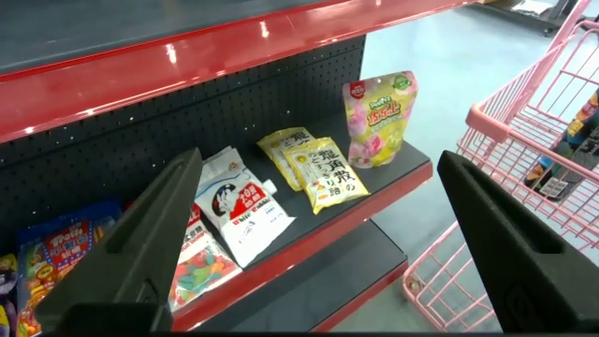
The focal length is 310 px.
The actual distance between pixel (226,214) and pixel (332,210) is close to 0.21 m.
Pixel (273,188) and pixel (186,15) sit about 0.41 m from each other.
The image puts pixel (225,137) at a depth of 0.71 m.
